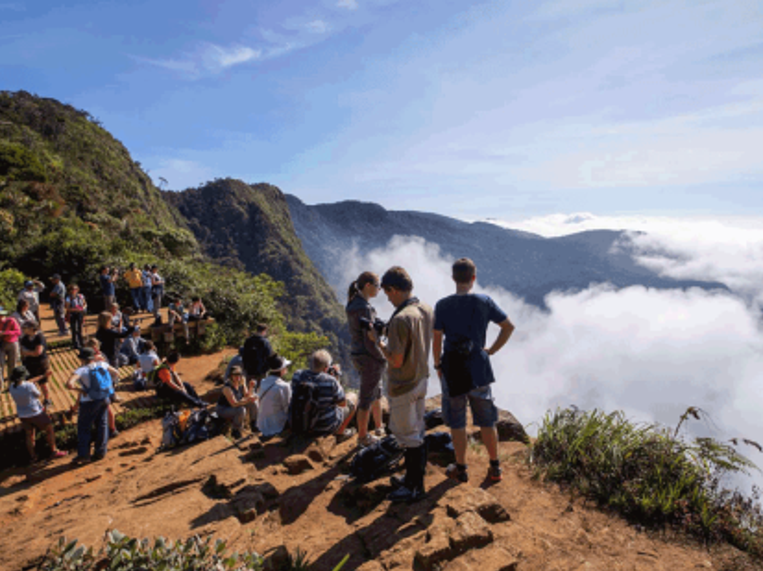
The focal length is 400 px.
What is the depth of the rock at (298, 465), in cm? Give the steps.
Edges: (283, 465), (313, 465)
True size ≈ 33.2 cm
Size in the image = 313 - 283 = 30 px
Depth = focal length * true size / size in the image = 400 * 33.2 / 30 = 442.7 cm
